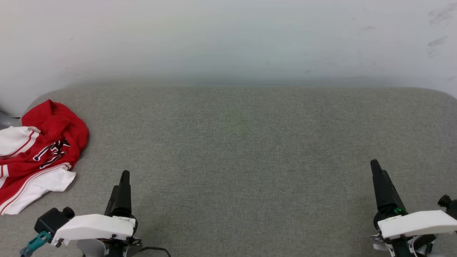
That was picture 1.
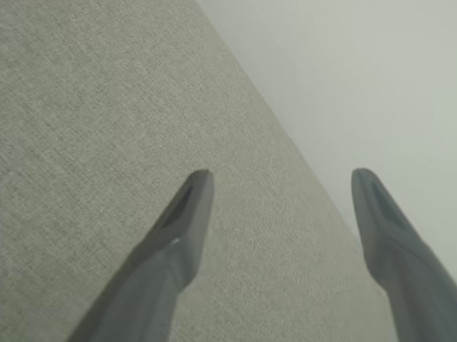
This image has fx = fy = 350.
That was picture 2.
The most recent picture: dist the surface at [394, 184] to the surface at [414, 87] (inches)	8.4
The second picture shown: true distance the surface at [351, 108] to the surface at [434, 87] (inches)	5.9
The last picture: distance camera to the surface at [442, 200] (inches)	26.3
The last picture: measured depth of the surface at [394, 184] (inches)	26.8
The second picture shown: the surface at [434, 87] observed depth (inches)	21.6
